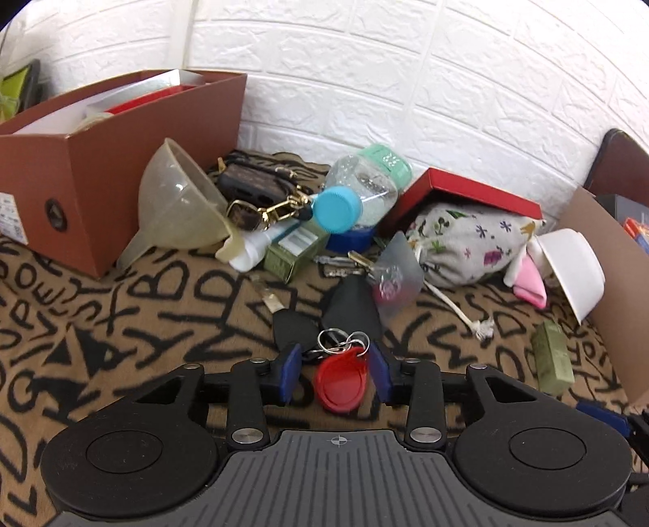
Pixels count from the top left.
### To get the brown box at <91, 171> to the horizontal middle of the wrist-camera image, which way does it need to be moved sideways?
right

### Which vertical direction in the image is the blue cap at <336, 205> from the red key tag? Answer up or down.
up

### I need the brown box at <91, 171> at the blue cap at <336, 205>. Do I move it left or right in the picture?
right

